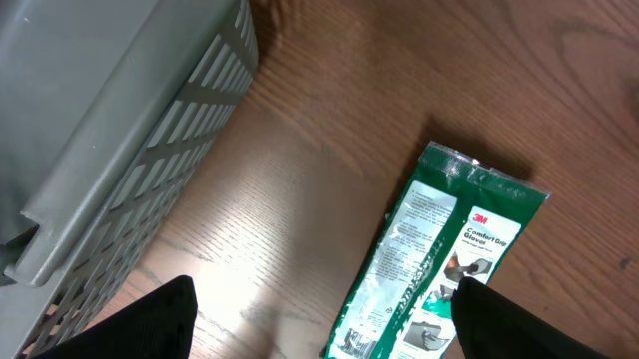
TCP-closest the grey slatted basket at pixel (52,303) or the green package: the grey slatted basket
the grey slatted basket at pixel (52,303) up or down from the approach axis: down
